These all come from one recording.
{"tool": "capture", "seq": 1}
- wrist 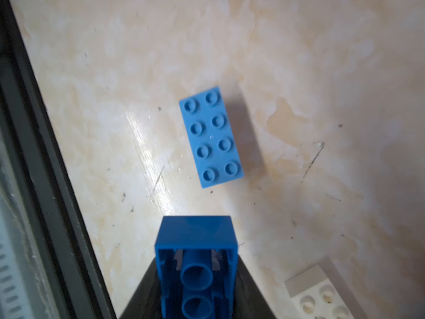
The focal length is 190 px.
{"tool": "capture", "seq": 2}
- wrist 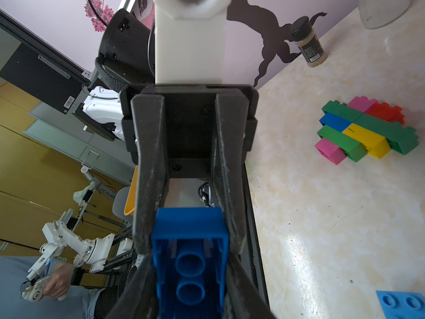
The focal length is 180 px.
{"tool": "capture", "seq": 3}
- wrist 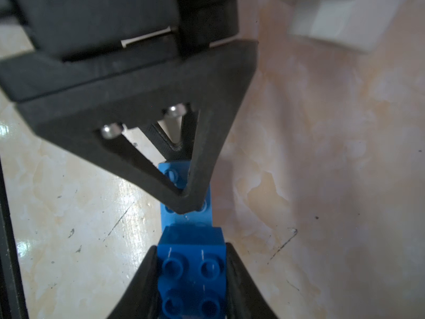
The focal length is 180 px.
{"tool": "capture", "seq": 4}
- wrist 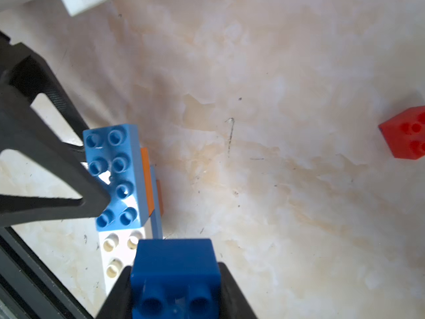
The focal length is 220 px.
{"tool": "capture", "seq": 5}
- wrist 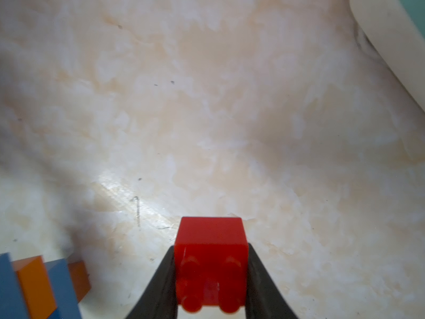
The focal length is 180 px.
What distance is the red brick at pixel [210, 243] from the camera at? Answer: 8.0 cm
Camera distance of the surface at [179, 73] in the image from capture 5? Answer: 17.9 cm
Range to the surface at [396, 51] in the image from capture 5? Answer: 14.4 cm
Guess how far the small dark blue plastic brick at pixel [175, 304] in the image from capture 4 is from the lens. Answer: 8.1 cm
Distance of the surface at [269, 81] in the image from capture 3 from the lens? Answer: 14.9 cm
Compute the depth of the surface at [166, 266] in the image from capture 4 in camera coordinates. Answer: 8.2 cm
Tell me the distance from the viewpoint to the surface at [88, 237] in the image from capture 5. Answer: 19.6 cm
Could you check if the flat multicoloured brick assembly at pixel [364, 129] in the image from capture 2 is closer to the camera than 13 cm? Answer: nope
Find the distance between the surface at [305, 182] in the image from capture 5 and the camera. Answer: 18.5 cm
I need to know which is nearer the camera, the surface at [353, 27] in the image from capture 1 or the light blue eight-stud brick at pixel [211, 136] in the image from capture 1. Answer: the light blue eight-stud brick at pixel [211, 136] in the image from capture 1
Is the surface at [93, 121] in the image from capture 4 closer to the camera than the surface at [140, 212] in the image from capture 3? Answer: nope
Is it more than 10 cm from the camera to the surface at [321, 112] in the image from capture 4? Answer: yep
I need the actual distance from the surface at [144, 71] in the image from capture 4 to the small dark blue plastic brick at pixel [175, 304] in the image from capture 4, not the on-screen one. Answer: 19.0 cm
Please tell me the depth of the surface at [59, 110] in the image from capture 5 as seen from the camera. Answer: 18.4 cm
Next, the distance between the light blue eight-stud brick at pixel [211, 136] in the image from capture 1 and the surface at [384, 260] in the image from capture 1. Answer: 16.5 cm
